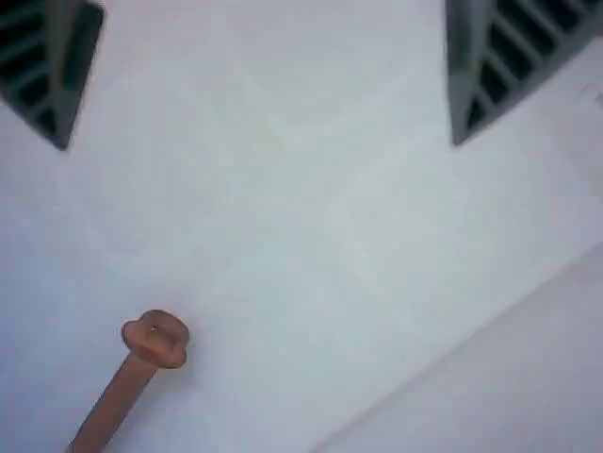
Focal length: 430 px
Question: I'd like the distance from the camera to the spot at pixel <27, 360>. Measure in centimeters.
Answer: around 23.7 cm

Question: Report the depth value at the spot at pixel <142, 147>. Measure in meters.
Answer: around 0.242 m

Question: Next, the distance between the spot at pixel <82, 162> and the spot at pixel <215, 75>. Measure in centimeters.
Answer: around 8.8 cm

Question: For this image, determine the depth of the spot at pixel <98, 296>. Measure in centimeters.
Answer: around 24.2 cm

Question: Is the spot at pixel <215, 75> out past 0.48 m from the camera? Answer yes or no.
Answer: no

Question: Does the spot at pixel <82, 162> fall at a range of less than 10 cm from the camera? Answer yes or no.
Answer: no

